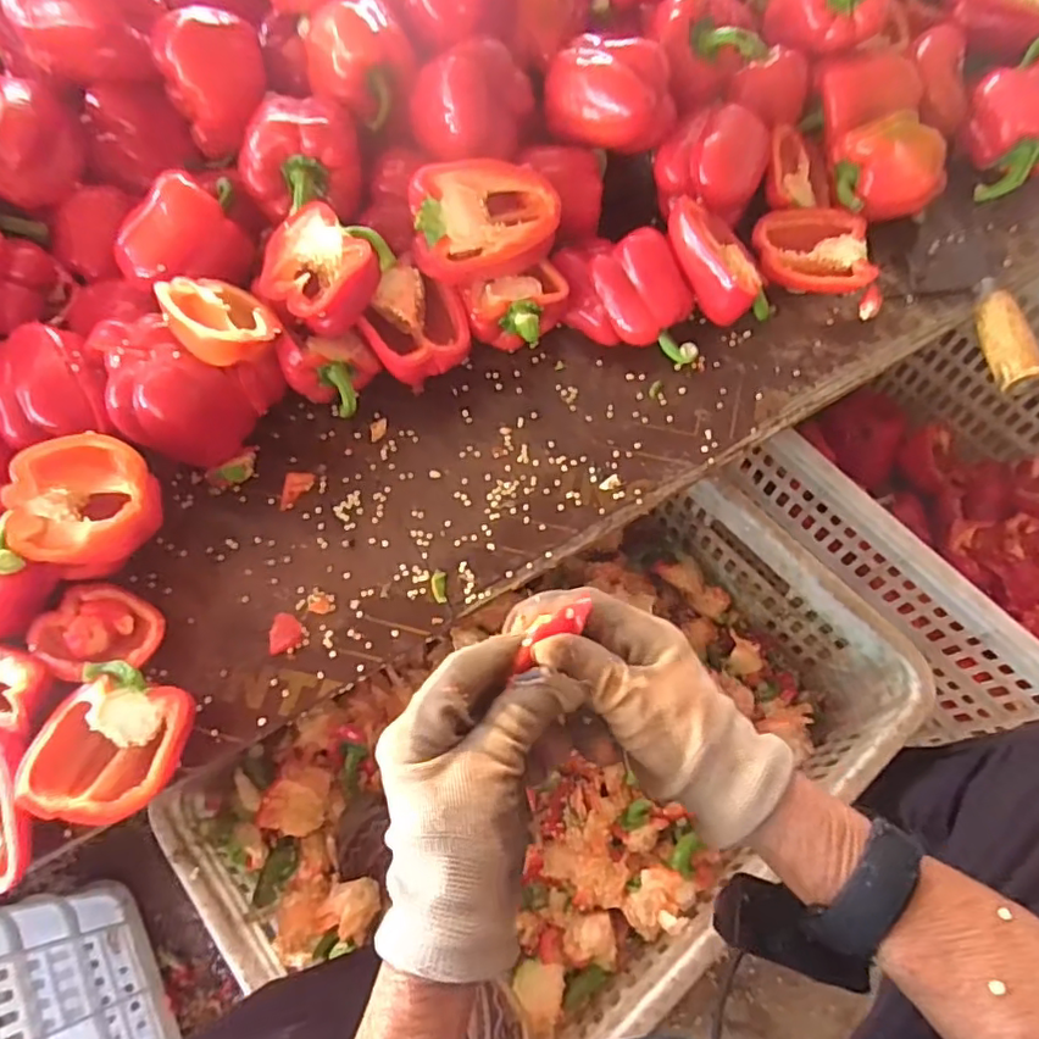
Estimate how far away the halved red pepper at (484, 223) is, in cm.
52.5
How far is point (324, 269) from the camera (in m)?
0.486
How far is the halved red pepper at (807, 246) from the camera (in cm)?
57.8
